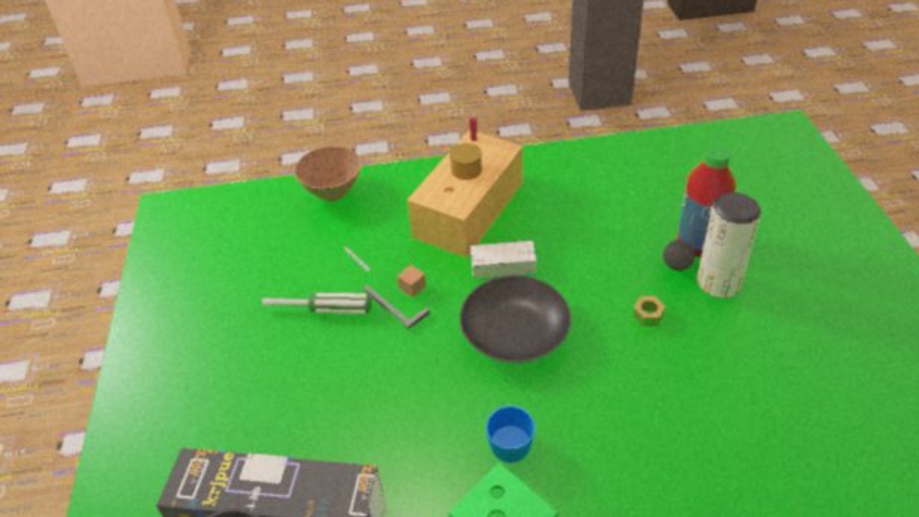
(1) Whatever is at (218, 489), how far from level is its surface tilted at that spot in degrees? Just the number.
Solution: 0
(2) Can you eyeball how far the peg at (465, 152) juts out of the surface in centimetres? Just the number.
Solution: 3.0
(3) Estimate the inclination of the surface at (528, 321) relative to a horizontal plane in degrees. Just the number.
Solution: 0
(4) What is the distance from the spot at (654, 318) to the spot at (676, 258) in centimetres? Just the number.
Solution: 9.2
